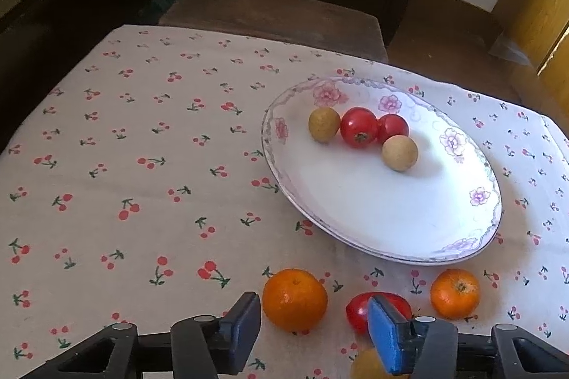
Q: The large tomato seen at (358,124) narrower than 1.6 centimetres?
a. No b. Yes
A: a. No
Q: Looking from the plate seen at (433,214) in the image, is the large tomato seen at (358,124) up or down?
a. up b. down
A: a. up
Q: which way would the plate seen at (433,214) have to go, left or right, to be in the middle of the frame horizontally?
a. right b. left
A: b. left
